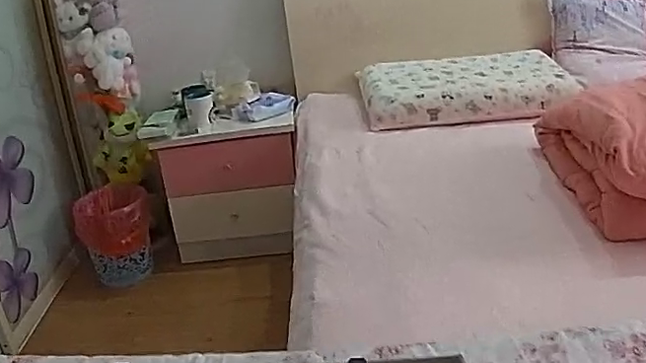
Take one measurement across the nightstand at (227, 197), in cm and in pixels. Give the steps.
Real span ≈ 46.5 cm
Opposite edges: (220, 119), (234, 256)
Span in pixels = √((234 - 220)² + (256 - 119)²) = 138 px
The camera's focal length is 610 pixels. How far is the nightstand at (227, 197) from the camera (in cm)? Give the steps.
Distance = focal length × real span / span in pixels = 610 × 46.5 / 138 = 205.5 cm
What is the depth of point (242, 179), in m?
1.958
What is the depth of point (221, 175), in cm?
196.2
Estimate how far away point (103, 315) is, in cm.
190.0
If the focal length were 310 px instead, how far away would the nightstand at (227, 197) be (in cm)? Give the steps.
Distance = focal length × real span / span in pixels = 310 × 46.5 / 138 = 104.5 cm
